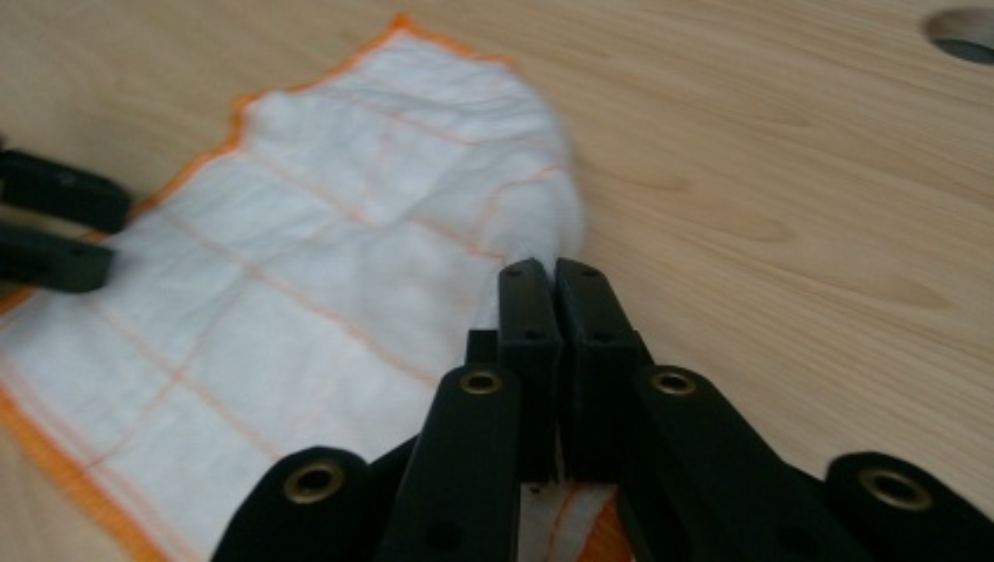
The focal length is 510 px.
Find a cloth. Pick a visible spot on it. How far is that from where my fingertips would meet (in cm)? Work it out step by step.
Where the fingertips would meet: at (536, 310), depth ≈ 11.2 cm
Cloth: at (263, 345), depth ≈ 17.8 cm
Forward = object depth - fingertip depth = 17.8 - 11.2 = 6.6 cm
Right of the fingertips ≈ -9.0 cm
Down from the fingertips ≈ 1.6 cm
Straight-line distance = sqrt(forward^2 + right^2 + down^2) = sqrt(6.6^2 + (-9.0)^2 + 1.6^2) = 11.3 cm
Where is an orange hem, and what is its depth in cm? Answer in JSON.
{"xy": [38, 448], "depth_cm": 16.7}
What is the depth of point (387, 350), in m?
0.168
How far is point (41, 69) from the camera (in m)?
0.306
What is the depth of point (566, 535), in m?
0.114
